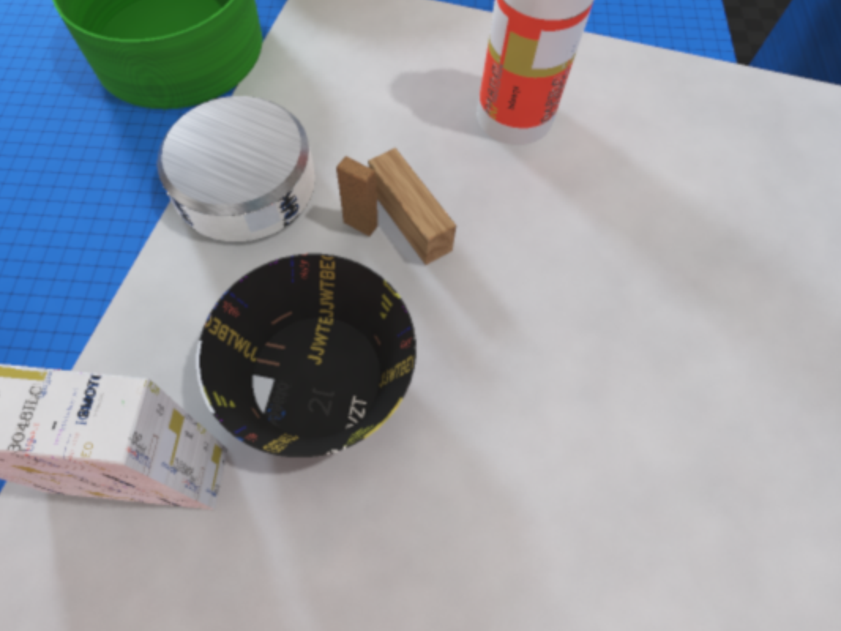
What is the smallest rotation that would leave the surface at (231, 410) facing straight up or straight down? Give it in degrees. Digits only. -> 66
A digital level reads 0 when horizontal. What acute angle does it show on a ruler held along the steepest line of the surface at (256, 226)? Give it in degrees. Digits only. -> 90
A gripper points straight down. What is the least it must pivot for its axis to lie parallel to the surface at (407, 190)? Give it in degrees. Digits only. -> 90
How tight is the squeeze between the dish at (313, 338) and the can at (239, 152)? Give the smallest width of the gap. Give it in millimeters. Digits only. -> 42
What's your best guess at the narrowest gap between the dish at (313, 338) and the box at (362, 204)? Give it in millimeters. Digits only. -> 40
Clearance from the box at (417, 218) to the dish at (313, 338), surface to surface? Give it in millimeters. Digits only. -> 41
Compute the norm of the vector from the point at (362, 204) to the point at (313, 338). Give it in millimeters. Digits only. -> 77
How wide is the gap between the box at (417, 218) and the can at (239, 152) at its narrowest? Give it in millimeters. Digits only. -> 33
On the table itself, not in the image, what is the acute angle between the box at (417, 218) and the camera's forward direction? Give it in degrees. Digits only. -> 37
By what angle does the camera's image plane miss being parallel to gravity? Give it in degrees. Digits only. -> 65
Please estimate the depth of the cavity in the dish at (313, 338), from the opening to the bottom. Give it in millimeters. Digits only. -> 37
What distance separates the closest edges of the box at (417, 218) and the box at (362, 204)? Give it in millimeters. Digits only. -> 9
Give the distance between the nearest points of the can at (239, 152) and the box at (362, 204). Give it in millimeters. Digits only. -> 24
